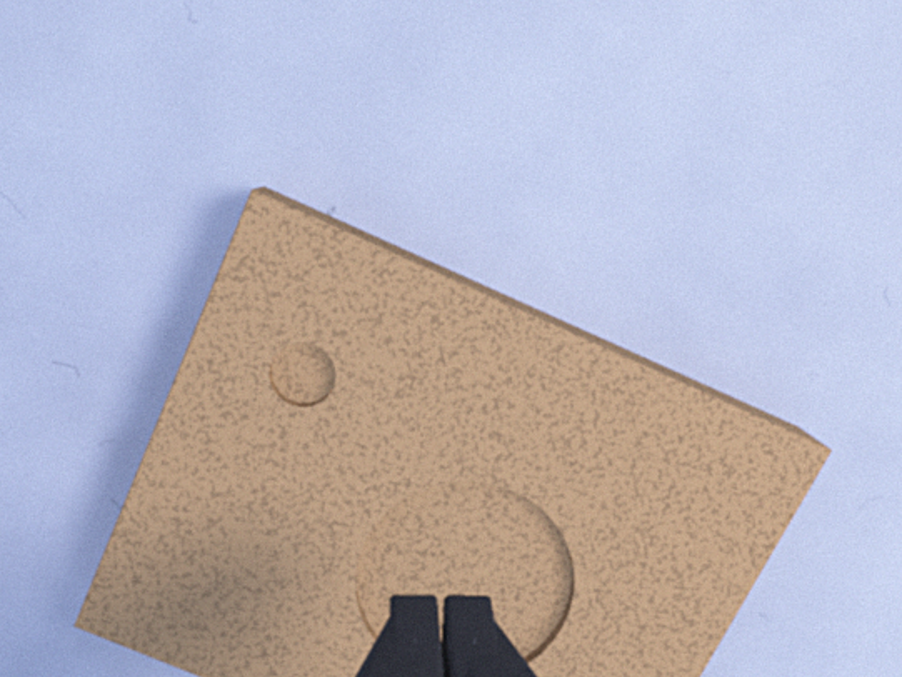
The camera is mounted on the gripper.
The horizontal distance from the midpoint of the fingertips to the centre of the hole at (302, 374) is 4.2cm.
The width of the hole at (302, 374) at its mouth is 1.4cm.
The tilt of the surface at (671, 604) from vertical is 90 degrees.
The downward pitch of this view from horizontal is 78 degrees.
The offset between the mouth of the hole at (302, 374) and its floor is 0.3cm.
